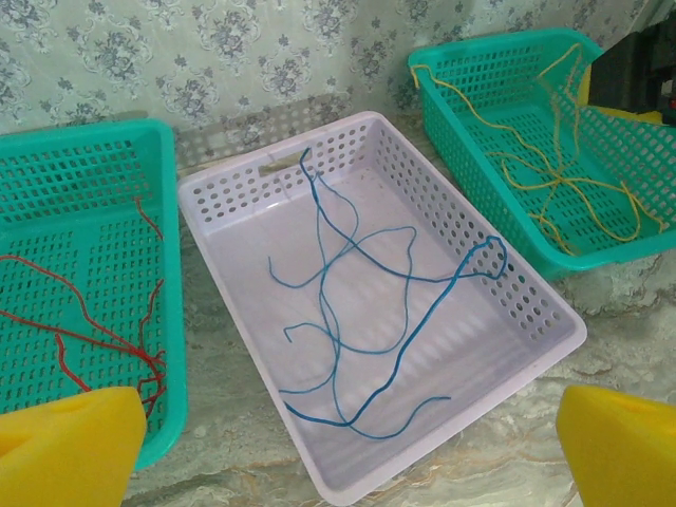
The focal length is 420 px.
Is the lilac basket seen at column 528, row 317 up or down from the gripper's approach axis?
down

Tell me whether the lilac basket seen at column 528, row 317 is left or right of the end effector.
right

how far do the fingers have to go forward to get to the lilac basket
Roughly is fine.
27 centimeters

